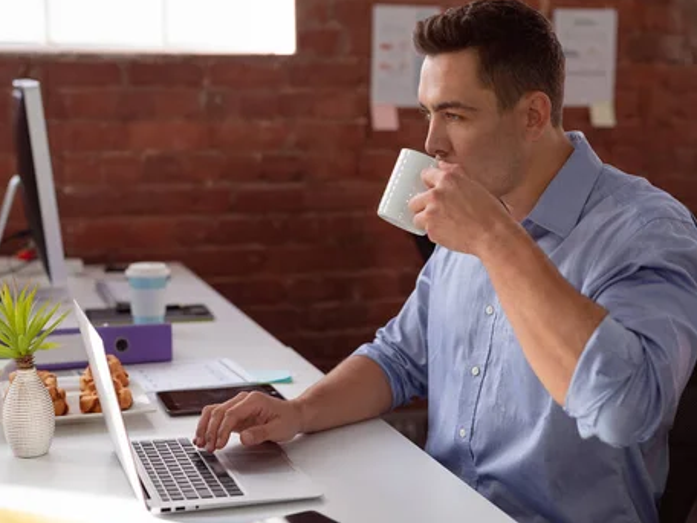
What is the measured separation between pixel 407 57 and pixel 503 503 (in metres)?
2.05

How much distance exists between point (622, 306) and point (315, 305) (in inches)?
84.5

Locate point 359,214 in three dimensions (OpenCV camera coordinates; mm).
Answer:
(35, -144, 3407)

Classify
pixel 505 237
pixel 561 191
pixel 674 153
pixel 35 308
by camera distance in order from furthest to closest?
1. pixel 674 153
2. pixel 35 308
3. pixel 561 191
4. pixel 505 237

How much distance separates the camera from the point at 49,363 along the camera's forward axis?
193cm

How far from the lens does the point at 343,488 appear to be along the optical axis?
137 centimetres

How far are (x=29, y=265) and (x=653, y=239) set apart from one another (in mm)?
2040

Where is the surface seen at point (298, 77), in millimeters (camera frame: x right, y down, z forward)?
(-149, -553, 3303)

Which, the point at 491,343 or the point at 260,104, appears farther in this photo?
the point at 260,104

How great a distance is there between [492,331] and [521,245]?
0.32 m

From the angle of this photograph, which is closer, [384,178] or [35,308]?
[35,308]

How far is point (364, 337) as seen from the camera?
11.5 feet

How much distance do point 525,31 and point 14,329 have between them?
835 mm

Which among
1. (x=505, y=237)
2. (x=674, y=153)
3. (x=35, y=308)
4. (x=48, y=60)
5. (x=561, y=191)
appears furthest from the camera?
(x=674, y=153)

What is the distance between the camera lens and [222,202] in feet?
10.8

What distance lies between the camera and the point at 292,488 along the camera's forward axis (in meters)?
1.34

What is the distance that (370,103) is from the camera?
3.37 metres

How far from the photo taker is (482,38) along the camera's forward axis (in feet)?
5.20

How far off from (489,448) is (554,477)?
4.8 inches

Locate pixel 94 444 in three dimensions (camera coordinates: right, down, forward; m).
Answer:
(-0.36, 0.26, 1.54)

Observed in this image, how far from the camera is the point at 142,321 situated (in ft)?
7.48

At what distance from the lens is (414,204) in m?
1.43
